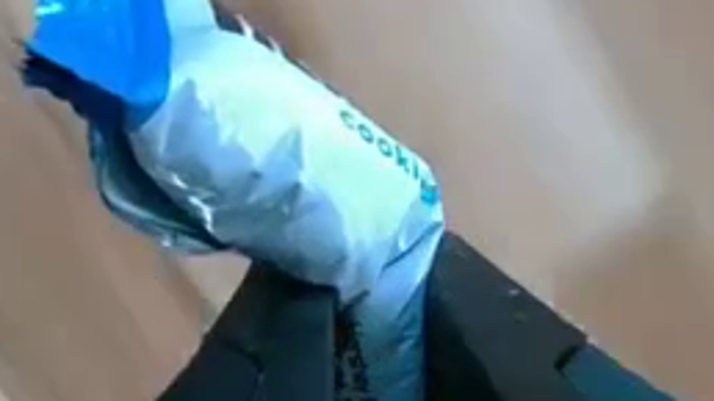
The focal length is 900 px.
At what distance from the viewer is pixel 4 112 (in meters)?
0.167

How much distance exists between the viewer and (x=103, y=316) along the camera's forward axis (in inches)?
6.91

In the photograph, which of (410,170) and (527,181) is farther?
(527,181)

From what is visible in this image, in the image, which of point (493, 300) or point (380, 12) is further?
point (380, 12)

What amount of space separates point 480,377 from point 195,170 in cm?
3.0

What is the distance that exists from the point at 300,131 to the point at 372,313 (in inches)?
0.73

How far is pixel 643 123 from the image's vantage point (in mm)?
184

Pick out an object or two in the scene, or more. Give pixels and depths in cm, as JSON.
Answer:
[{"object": "wrapper", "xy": [355, 305], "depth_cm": 8.6}]

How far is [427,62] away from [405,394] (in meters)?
0.096

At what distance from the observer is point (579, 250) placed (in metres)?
0.186

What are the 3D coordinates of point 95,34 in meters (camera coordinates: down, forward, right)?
(-0.015, 0.079, -0.023)

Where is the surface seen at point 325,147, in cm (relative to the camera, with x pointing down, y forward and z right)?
(-0.5, 8.6, -0.3)

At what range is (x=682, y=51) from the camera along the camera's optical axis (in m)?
0.182

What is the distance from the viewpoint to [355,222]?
0.283 feet

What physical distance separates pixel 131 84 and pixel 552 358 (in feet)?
0.138

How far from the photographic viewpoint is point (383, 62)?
175mm

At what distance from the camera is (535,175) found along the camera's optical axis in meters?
0.182
